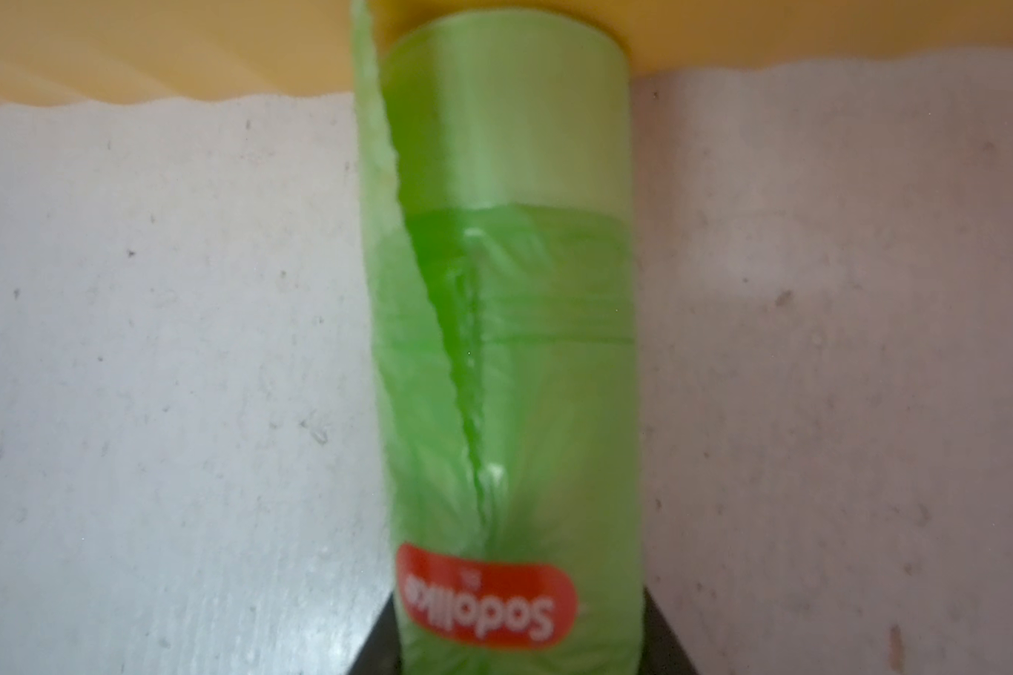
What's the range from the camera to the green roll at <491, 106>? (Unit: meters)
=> Depth: 0.070 meters.
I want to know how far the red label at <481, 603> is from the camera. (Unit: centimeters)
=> The camera is 6.6 centimeters from the red label at <481, 603>.
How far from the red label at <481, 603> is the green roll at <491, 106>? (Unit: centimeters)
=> Best guess: 6.3 centimeters.
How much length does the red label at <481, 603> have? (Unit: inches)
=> around 1.0 inches
